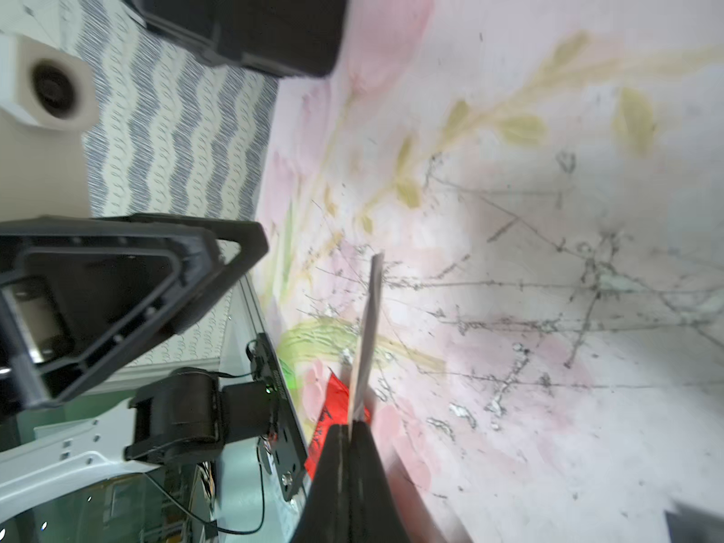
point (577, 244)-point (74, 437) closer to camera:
point (577, 244)
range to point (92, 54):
36.1 centimeters
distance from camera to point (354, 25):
27.4 centimeters
